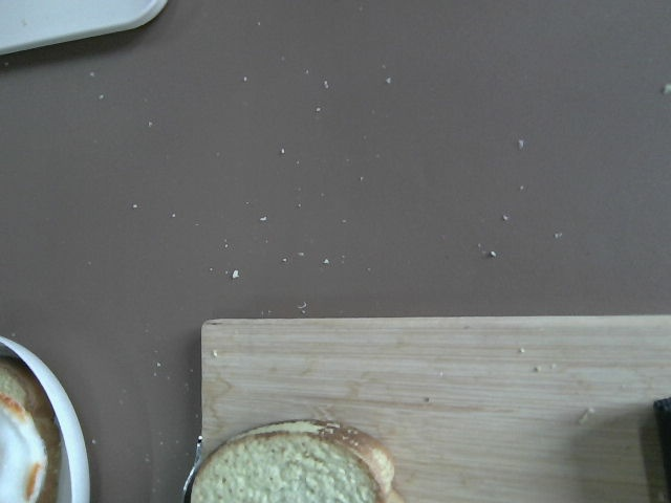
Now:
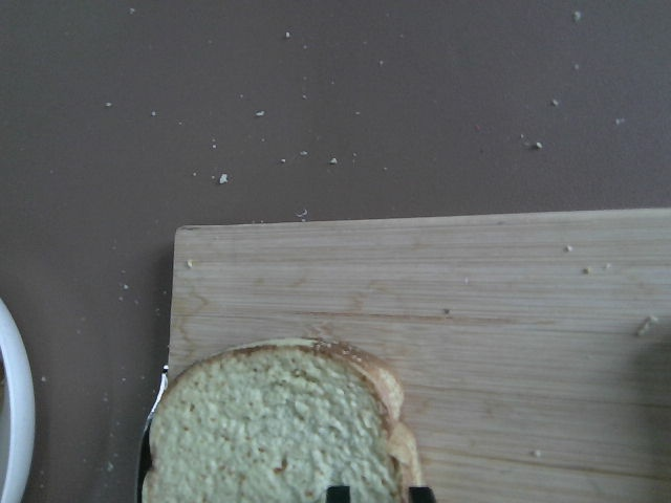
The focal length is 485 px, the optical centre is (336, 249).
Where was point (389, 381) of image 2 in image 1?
[381, 461]
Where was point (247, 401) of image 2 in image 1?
[268, 476]
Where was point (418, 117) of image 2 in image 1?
[399, 227]
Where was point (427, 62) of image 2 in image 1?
[404, 178]
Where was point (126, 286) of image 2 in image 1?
[159, 364]
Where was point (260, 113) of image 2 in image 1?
[263, 218]
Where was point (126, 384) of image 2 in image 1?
[165, 448]
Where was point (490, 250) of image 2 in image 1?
[459, 350]
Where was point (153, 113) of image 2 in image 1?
[173, 215]
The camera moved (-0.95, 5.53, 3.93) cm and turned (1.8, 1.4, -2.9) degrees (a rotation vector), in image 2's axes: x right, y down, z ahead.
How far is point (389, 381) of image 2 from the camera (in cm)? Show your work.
Match in image 1: (381, 461)
Lens distortion: small
Corrected for the turn = (381, 461) rotated by (-1.8, -1.4, 2.9) degrees = (358, 481)
Disparity in y = 481 - 381 = 100 px
Pixels from centre = 481 - 249 = 232 px
Depth = (focal length * move down - pixels from centre * move ahead) / disparity = (485 * 5.53 - 232 * 3.93) / 100 = (2682.05 - 911.76) / 100 = 1770.29 / 100 = 17.7 cm
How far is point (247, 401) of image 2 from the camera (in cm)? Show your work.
Match in image 1: (268, 476)
Lens distortion: small
Corrected for the turn = (268, 476) rotated by (-1.8, -1.4, 2.9) degrees = (243, 492)
Disparity in y = 492 - 401 = 91 px
Pixels from centre = 492 - 249 = 243 px
Depth = (focal length * move down - pixels from centre * move ahead) / disparity = (485 * 5.53 - 243 * 3.93) / 91 = (2682.05 - 954.99) / 91 = 1727.06 / 91 = 19.0 cm
